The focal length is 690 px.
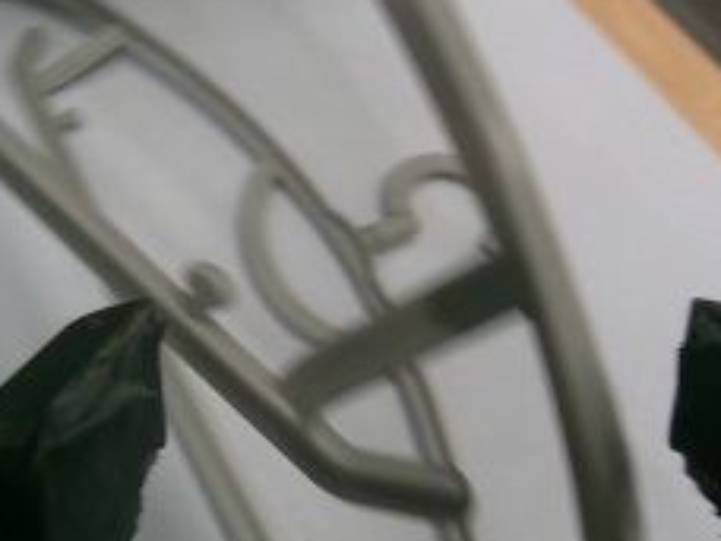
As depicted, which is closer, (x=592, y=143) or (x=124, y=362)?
(x=124, y=362)

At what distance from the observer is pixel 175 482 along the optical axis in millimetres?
245

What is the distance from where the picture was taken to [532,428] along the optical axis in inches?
11.29

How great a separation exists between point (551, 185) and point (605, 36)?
14.2 centimetres

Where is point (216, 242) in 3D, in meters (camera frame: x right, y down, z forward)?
(-0.063, -0.012, 0.302)

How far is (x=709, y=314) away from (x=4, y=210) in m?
0.281

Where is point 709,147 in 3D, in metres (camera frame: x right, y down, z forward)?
(0.205, -0.072, 0.409)

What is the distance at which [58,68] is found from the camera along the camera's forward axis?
1.079 feet

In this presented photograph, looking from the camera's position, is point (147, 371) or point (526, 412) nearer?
point (147, 371)

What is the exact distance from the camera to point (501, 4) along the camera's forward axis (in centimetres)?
43.8

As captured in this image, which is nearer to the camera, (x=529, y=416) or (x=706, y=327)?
(x=706, y=327)

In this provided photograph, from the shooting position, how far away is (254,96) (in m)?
0.352

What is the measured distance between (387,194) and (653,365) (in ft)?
0.482

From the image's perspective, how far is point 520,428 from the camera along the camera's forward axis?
0.286 m

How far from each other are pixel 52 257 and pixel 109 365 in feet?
0.737

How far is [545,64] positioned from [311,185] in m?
0.184

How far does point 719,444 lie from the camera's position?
8.5 centimetres

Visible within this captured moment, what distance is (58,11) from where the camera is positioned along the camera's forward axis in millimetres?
351

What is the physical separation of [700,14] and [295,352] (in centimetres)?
171.1

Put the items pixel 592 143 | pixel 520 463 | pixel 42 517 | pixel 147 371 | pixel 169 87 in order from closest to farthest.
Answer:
1. pixel 42 517
2. pixel 147 371
3. pixel 520 463
4. pixel 169 87
5. pixel 592 143

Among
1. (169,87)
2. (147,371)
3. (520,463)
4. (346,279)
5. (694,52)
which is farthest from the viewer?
(694,52)

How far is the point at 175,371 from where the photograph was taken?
0.265m

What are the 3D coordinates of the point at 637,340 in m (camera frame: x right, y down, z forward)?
(0.130, 0.033, 0.323)
